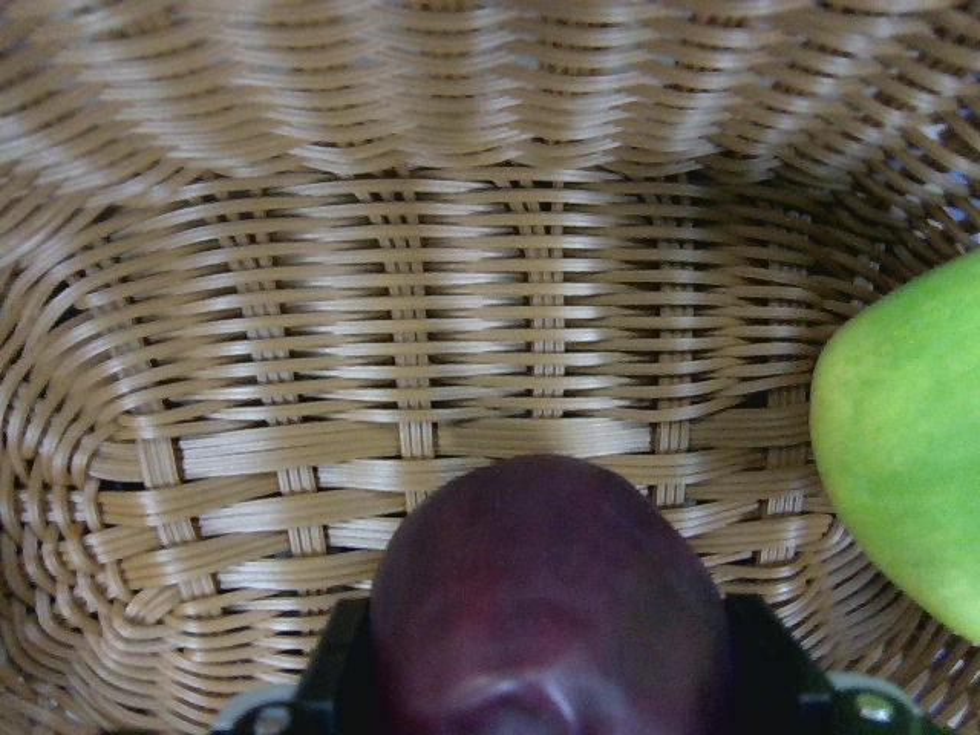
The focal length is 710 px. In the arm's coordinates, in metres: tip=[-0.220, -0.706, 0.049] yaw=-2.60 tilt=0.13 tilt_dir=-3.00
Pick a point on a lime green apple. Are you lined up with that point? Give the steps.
Lime green apple: at (896, 375)
Where the gripper would land: (523, 564)
Gap right in the picture ~ 0.065 m
Gap up in the picture ~ 0.058 m
Picture right, in the arm's axes = (cos(yaw), sin(yaw)) = (cos(-2.60), sin(-2.60)) = (-0.857, -0.516)
Picture up, in the arm's axes = (-sin(yaw), cos(yaw)) = (0.516, -0.857)
Move = gap right * picture right + gap up * picture up = 0.065 * (-0.857, -0.516) + 0.058 * (0.516, -0.857) = (-0.026, -0.083) m
Goal = tip + move = (-0.220, -0.706) + (-0.026, -0.083) = (-0.246, -0.789) m
Length of the move = sqrt((-0.026)**2 + (-0.083)**2) = 0.087 m
Lined up (within 0.02 m)? 0.087 >= 0.02, so no
